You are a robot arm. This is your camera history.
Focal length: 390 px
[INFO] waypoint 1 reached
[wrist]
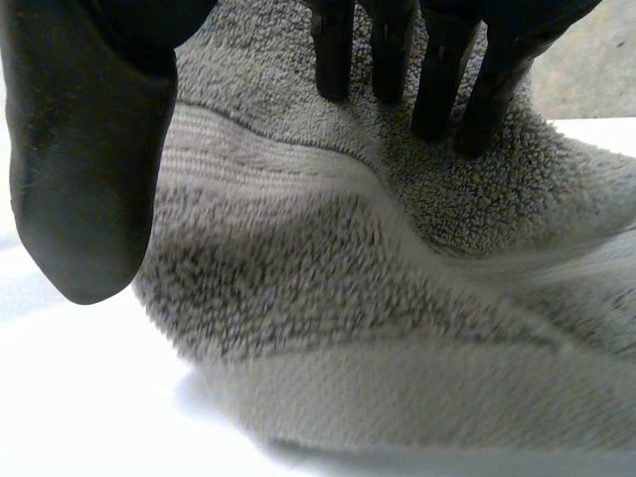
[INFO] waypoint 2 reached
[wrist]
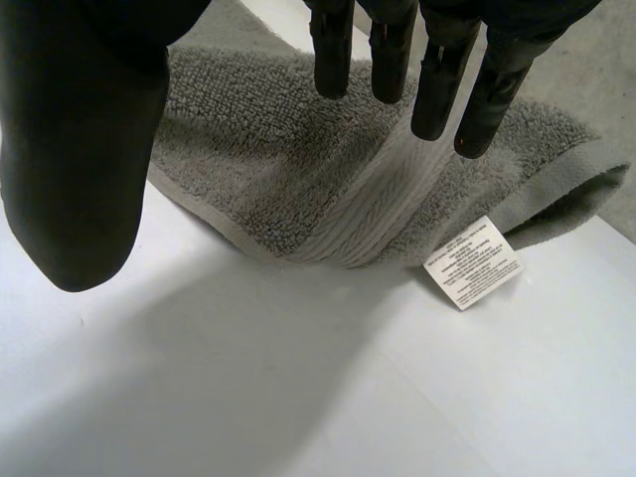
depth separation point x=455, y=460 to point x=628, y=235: 373 mm
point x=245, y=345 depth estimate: 193 mm
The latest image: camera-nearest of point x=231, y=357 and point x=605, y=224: point x=231, y=357
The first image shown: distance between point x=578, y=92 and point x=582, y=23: 98 mm
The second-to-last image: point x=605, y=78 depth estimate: 571 mm
